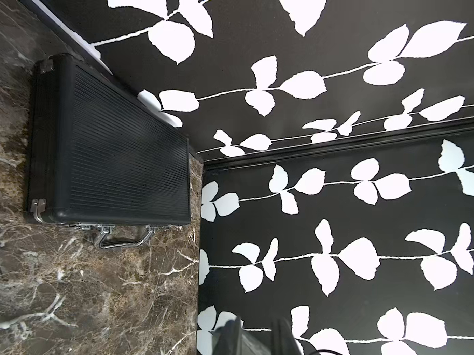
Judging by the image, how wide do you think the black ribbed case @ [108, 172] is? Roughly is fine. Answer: Close to 8 in.
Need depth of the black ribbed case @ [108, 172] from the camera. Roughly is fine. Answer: It's roughly 13 in from the lens.
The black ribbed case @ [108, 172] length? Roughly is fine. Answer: I'd put the black ribbed case @ [108, 172] at 11 in.
